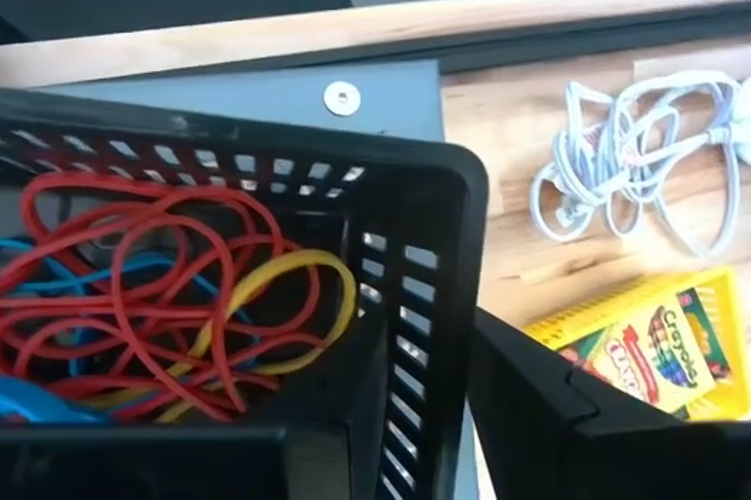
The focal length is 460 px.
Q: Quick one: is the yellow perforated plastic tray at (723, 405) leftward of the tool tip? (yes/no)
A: No
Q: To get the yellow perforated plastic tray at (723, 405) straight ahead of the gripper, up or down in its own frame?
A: Down
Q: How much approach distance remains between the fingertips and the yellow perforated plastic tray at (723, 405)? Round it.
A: 17 cm
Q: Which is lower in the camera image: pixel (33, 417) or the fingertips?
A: Pixel (33, 417)
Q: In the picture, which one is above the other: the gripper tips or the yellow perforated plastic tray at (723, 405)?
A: The gripper tips
